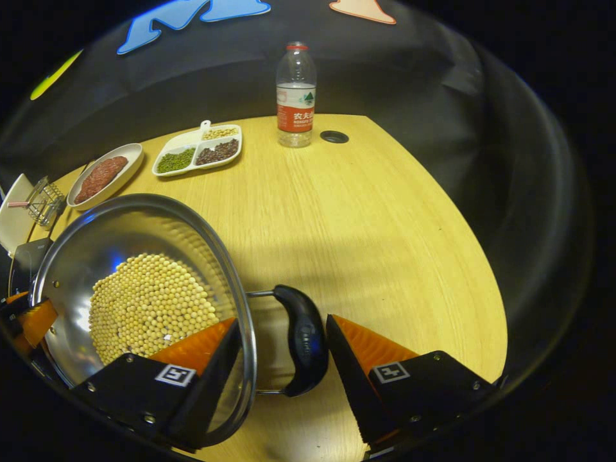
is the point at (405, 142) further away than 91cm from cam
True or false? false
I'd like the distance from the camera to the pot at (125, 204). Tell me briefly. The pot at (125, 204) sits 14.1cm from the camera.
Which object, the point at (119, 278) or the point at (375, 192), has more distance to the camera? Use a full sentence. Comparing how far the point at (119, 278) and the point at (375, 192) are from the camera, the farther is the point at (375, 192).
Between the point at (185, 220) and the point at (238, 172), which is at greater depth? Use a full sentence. Of the point at (185, 220) and the point at (238, 172), the one sitting further away is the point at (238, 172).
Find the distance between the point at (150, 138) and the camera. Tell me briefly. The point at (150, 138) sits 35.6cm from the camera.
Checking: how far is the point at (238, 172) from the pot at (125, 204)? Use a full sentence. A straight line from the point at (238, 172) to the pot at (125, 204) would be 16.8cm long.
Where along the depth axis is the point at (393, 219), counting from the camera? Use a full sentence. The distance from the camera to the point at (393, 219) is 23.7cm.
